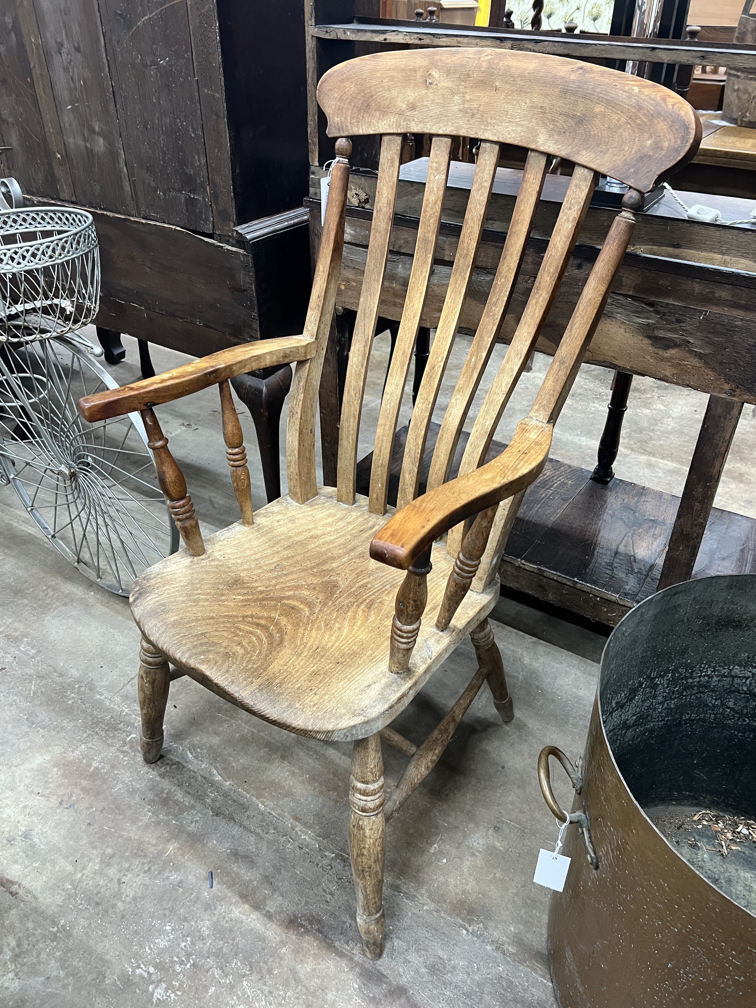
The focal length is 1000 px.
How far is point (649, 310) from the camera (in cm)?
133.4
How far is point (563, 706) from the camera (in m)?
1.65
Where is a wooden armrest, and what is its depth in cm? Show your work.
Location: (196, 376)
Edges: (81, 412), (313, 340)
Apparent span = √((313 − 81)² + (412 − 340)²) = 243 px
Physical span ≈ 31.3 cm
Depth = focal length × physical span ÷ apparent span = 1000 × 31.3 ÷ 243 = 128.8 cm
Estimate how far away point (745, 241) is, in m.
1.26
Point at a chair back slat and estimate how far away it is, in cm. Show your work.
Location: (528, 326)
Edges: (447, 546), (589, 168)
Apparent span = √((589 − 447)² + (546 − 168)²) = 404 px
Physical span ≈ 50.1 cm
Depth = focal length × physical span ÷ apparent span = 1000 × 50.1 ÷ 404 = 124.0 cm
